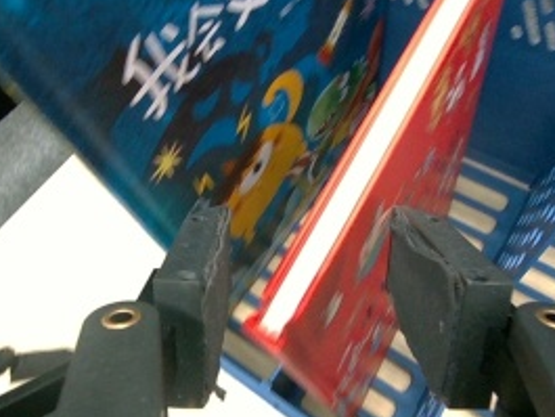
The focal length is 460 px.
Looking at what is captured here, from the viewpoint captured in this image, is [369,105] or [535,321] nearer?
[535,321]

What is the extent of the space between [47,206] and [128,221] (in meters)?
0.088

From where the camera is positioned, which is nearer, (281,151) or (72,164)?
(281,151)

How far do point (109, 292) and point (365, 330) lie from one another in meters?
0.259

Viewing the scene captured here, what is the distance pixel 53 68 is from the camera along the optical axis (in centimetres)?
13.2

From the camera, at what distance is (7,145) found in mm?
1245

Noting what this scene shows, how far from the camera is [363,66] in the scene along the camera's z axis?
1.090 feet

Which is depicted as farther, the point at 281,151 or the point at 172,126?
the point at 281,151

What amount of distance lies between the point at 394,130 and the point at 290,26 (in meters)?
0.124

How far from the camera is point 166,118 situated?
183 millimetres

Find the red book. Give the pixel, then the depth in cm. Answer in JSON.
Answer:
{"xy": [380, 181], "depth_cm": 12.0}

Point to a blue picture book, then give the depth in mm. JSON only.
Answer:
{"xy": [183, 76], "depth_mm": 179}

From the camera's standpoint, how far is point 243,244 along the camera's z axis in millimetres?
313

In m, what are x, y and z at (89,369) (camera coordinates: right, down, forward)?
(-0.024, 0.021, 0.057)

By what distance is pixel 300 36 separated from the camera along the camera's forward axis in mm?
238

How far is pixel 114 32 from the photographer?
5.65 inches

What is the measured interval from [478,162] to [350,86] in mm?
142

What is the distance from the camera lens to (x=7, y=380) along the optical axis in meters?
0.294

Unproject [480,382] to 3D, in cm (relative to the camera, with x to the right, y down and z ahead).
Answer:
(3.4, 2.9, 7.6)
